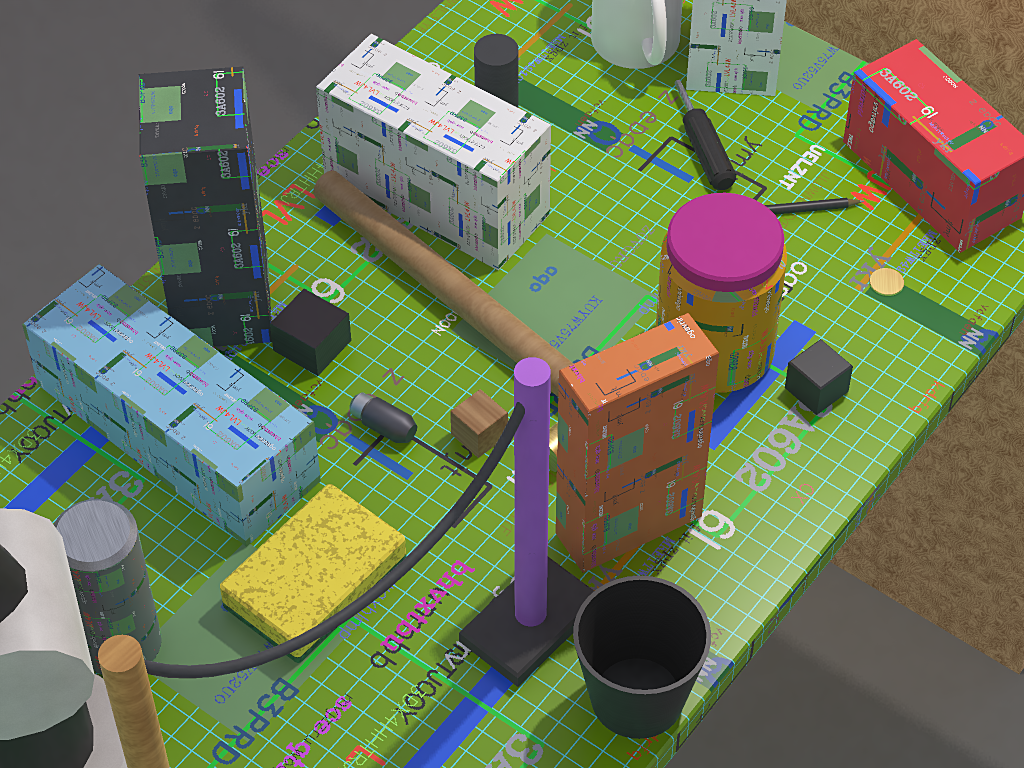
Prompt: How much more remote from the camera is the spot at <1011, 115> than the block seen at <310, 332>? (Unit: m) No need to be exact.
Response: 0.3

Prompt: How far away from the viewer does the box seen at <436, 150> sit? (Unit: m) No need to be exact.
Response: 1.7

Prompt: Let me know whether the spot at <315, 443> is farther from the camera than 1.1 meters.
Response: yes

Prompt: Report the depth value at the cylinder seen at <497, 67>. (Unit: m) No need to be exact.
Response: 1.8

